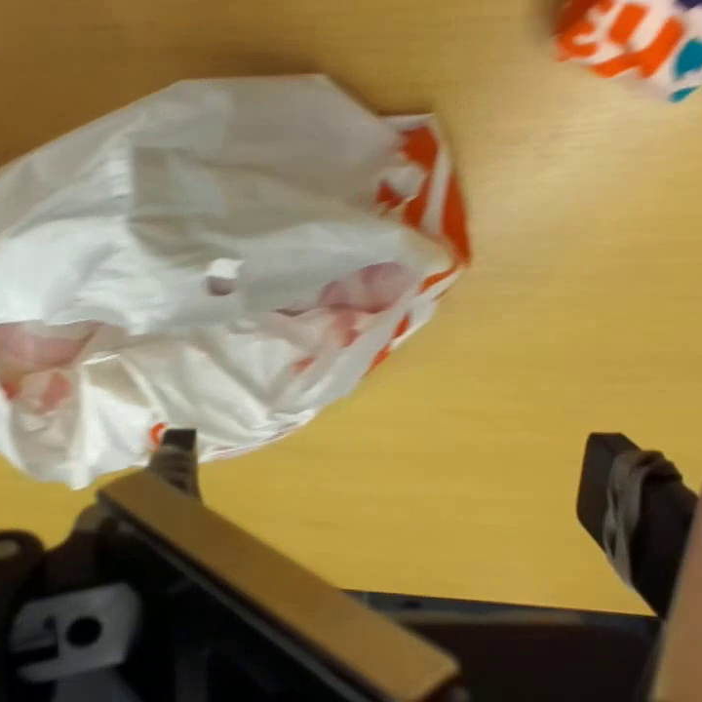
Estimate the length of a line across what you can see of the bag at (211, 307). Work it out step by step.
True size ≈ 19.8 cm
Edges: (120, 110), (272, 439)
Size in the image = √((272 - 120)² + (439 - 110)²) = 362 px
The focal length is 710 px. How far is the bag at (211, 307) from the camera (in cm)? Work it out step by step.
Depth = focal length · true size / size in the image = 710 · 19.8 / 362 = 38.8 cm
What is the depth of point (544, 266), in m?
0.50
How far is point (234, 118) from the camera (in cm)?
38.8
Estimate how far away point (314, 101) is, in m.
0.41
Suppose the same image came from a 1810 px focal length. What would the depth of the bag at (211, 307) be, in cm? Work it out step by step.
Depth = focal length · true size / size in the image = 1810 · 19.8 / 362 = 99.0 cm
